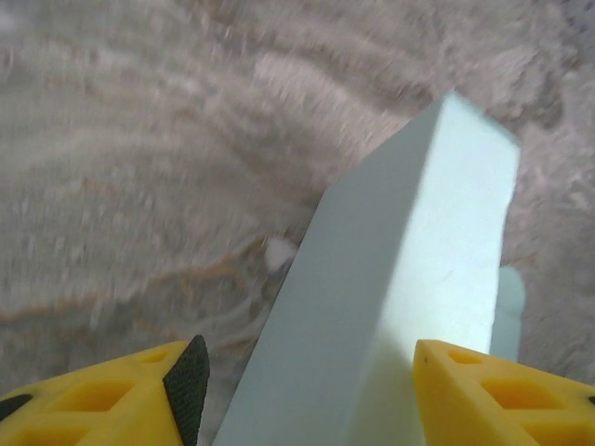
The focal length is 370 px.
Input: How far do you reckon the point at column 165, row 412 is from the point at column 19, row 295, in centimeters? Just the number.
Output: 11.1
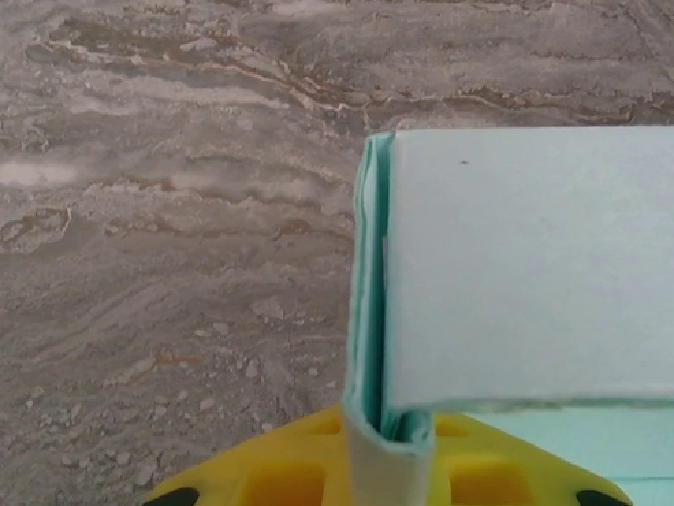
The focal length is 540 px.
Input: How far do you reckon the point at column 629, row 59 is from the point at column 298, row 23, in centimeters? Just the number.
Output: 17.9
